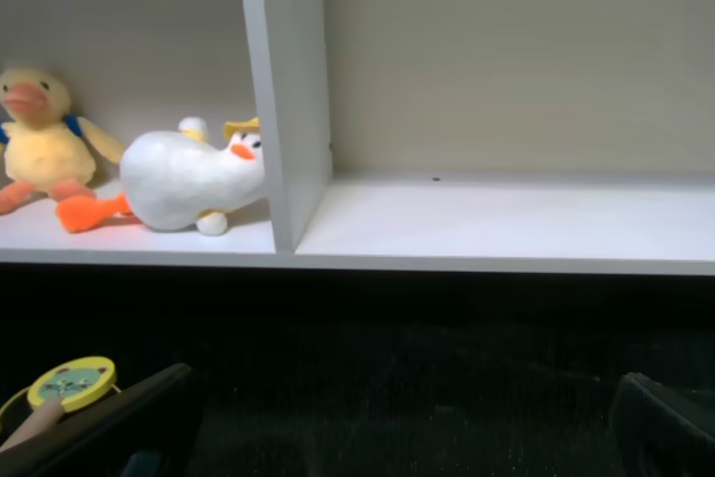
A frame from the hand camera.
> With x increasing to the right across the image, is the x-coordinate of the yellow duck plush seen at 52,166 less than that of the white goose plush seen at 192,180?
Yes
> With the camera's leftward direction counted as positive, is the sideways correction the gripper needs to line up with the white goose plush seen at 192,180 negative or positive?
Positive
